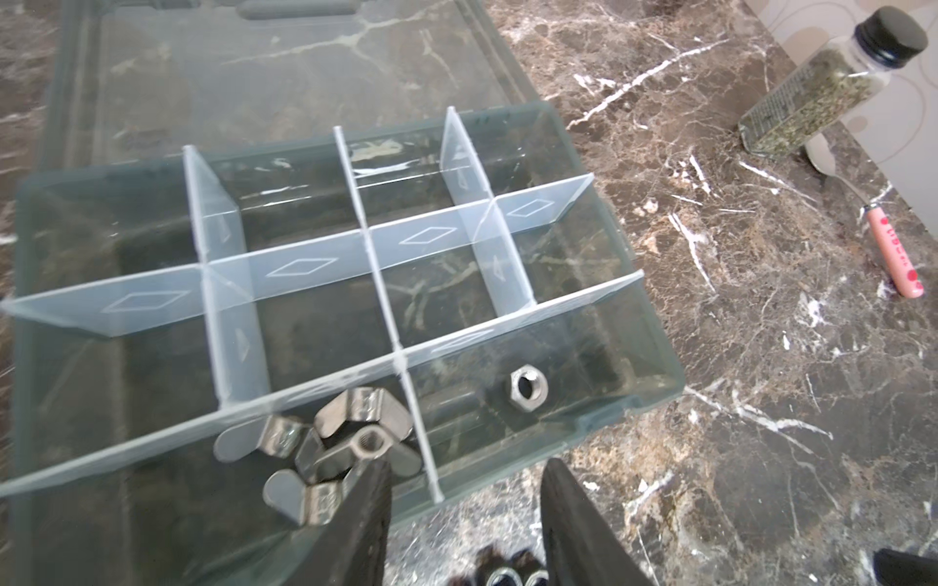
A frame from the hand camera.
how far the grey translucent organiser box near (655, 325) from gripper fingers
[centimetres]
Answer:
15.3cm
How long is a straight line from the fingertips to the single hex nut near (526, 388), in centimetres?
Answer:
12.7cm
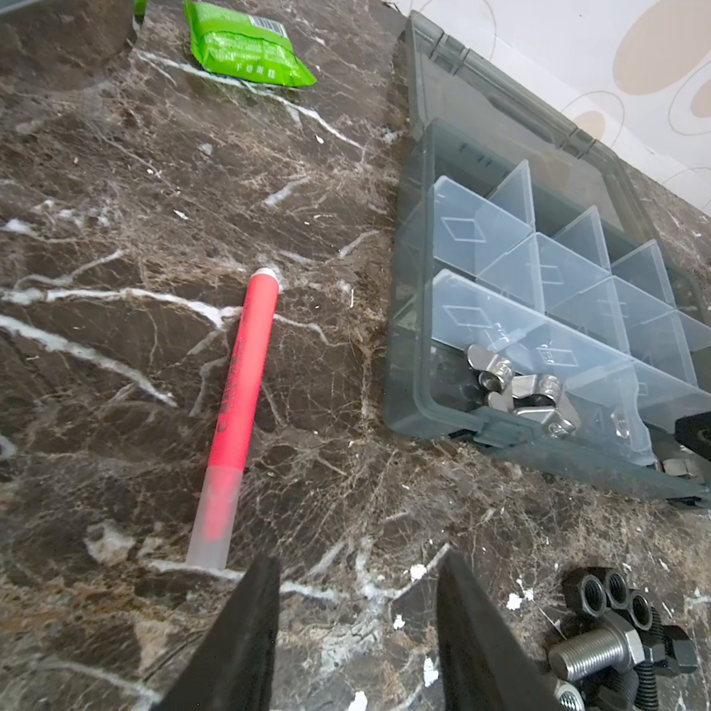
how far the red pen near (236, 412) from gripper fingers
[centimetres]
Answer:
10.2cm
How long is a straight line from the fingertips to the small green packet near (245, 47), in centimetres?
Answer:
29.6cm
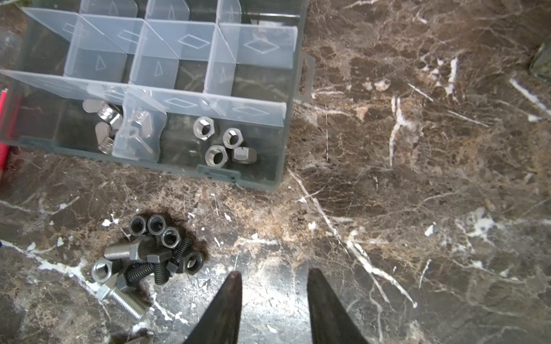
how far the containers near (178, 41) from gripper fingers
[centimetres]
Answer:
23.3cm
